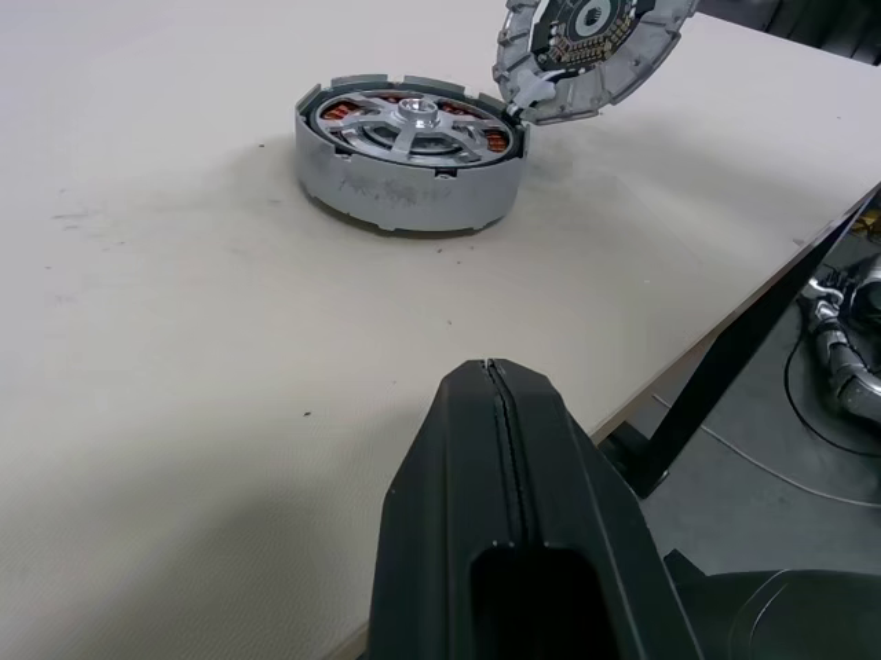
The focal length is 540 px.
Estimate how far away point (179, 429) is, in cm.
12.2
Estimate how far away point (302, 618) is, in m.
0.098
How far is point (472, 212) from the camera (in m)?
0.192
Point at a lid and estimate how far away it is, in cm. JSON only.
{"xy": [573, 55], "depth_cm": 20.8}
